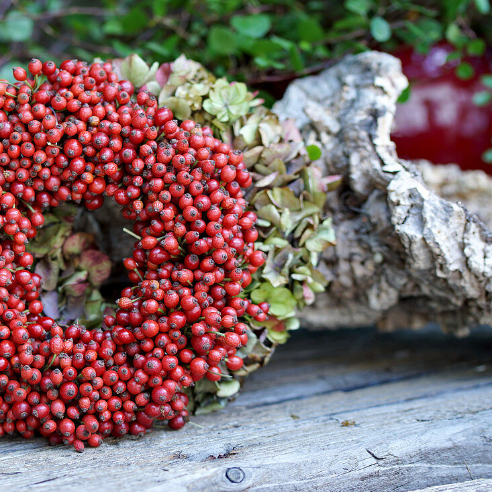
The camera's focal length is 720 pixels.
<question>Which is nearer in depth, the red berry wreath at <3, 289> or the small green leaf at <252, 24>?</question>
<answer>Going with the red berry wreath.</answer>
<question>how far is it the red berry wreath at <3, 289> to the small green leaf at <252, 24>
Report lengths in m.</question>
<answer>Straight line: 0.226 meters.</answer>
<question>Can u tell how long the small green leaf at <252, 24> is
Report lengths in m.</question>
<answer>Roughly 0.025 meters.</answer>
